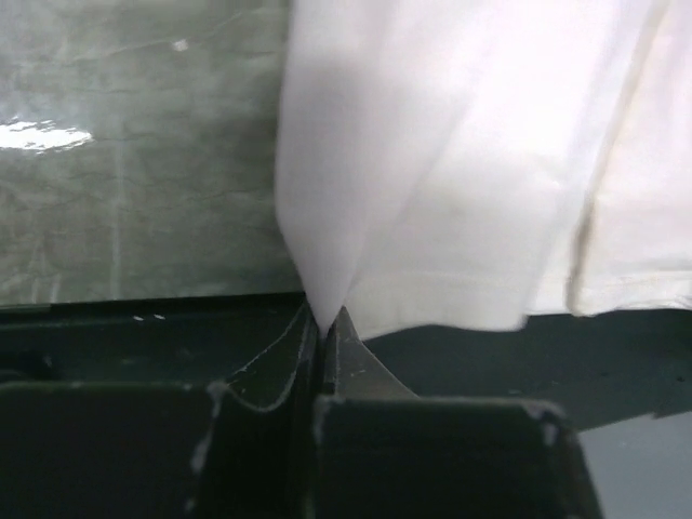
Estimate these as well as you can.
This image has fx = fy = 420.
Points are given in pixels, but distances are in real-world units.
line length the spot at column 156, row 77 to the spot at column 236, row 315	8.4 centimetres
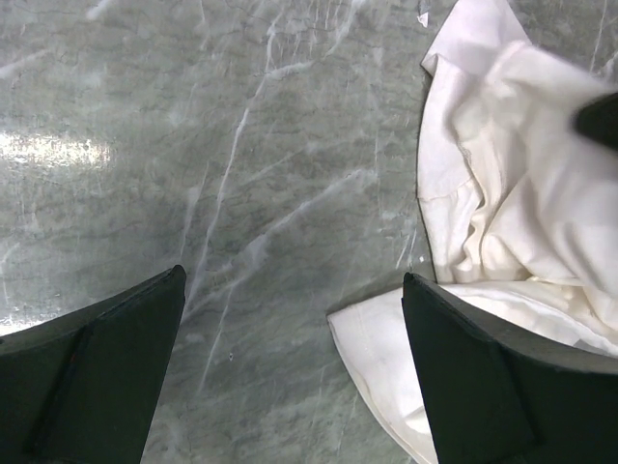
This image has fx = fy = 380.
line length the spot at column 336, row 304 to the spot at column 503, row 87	18.1 centimetres
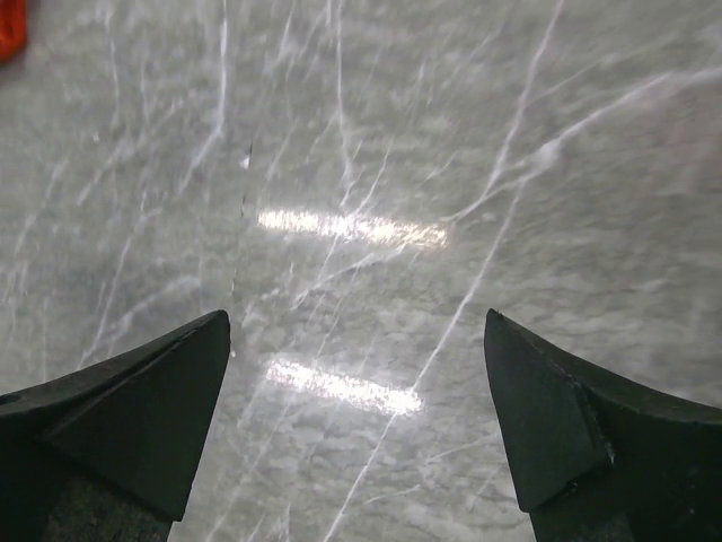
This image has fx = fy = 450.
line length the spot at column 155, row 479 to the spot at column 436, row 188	25.6 centimetres
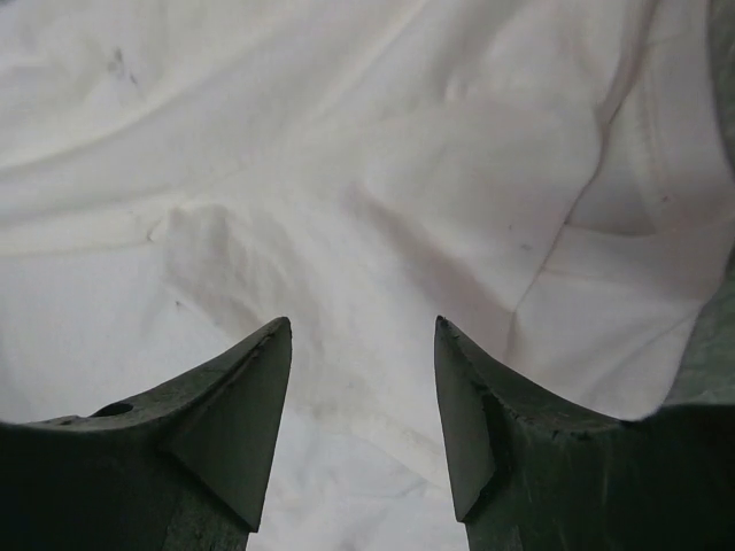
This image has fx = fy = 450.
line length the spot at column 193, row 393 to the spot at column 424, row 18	16.2 centimetres
